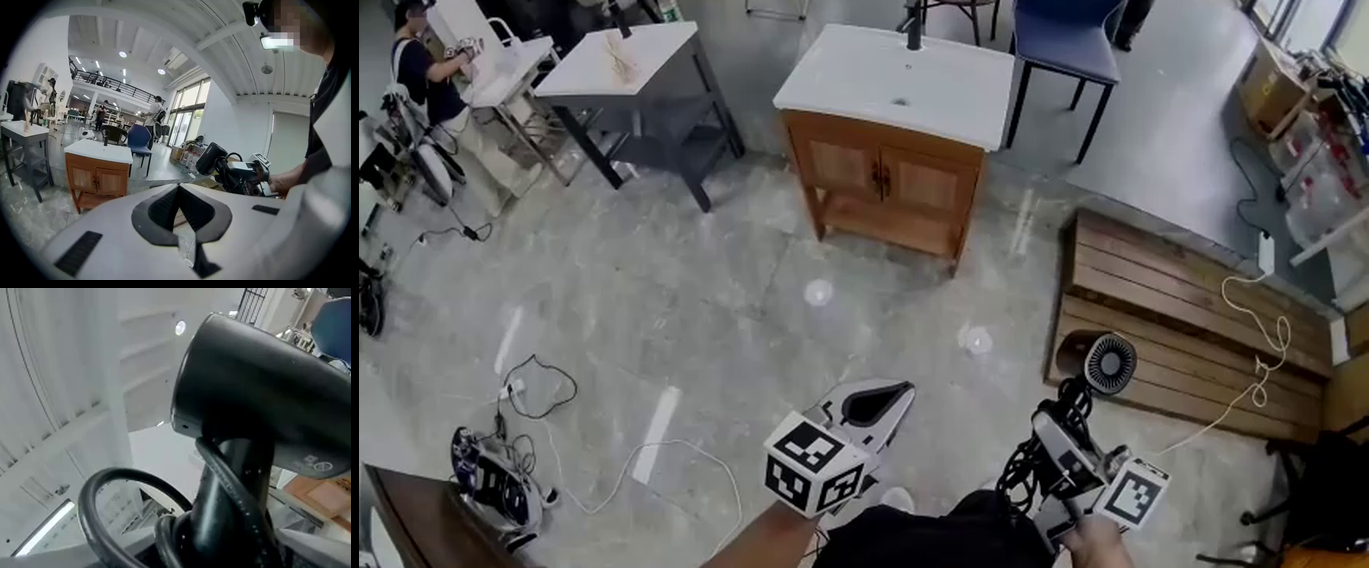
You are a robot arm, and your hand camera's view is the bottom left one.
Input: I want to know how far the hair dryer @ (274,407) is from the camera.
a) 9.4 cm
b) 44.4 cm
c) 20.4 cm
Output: a
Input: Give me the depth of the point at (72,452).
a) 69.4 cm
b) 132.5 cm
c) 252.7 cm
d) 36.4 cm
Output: c
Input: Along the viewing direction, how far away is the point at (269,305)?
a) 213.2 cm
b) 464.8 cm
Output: b
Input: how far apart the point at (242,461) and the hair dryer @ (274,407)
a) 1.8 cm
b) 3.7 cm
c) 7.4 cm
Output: b
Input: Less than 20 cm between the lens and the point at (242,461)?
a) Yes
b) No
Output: a
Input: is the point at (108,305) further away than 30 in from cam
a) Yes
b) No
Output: a
